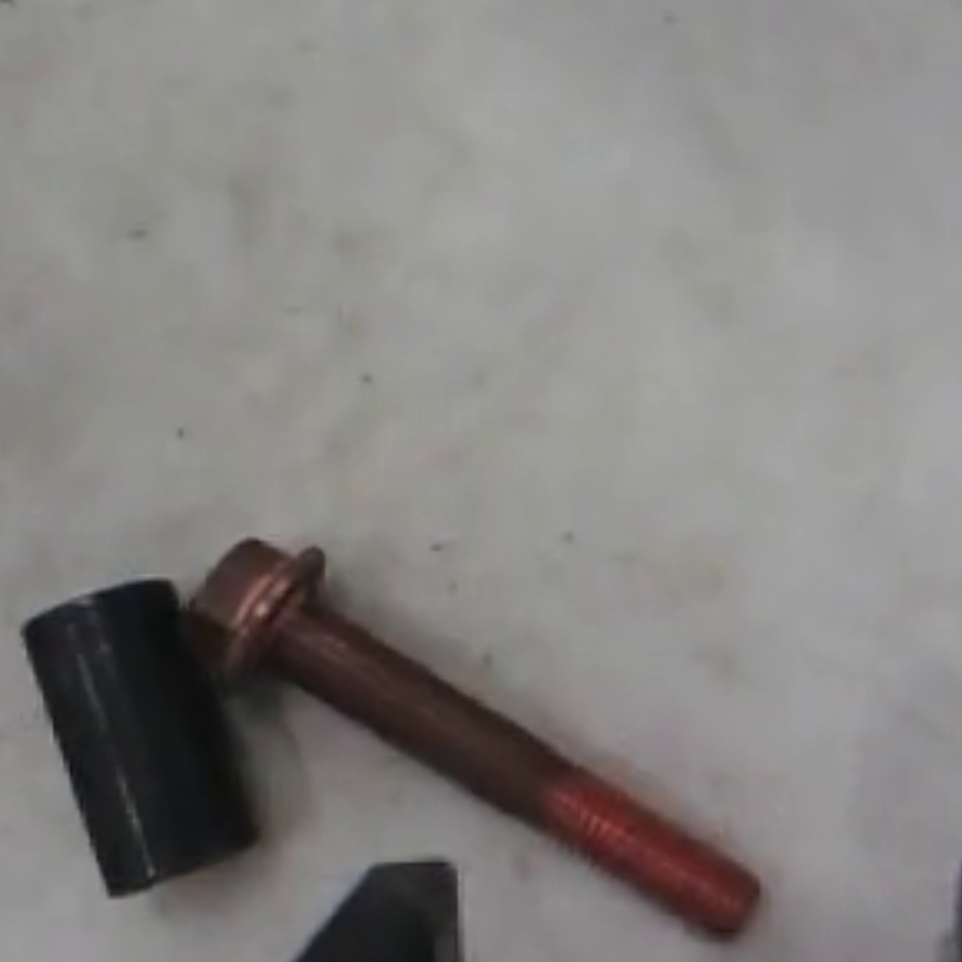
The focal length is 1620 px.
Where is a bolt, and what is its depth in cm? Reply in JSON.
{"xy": [253, 612], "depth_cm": 19.1}
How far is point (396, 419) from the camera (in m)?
0.212
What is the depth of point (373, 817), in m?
0.205
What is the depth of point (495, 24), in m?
0.219
